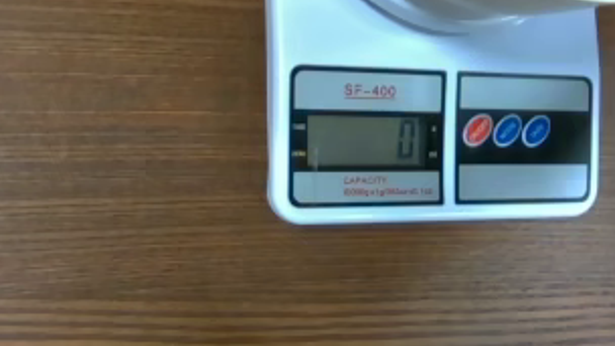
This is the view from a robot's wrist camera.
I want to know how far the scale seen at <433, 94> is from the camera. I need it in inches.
10.6 inches
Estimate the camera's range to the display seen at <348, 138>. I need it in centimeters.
26.2 centimeters
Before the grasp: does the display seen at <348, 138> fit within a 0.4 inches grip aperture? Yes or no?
no
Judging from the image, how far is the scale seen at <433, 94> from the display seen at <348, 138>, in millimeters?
42 millimeters
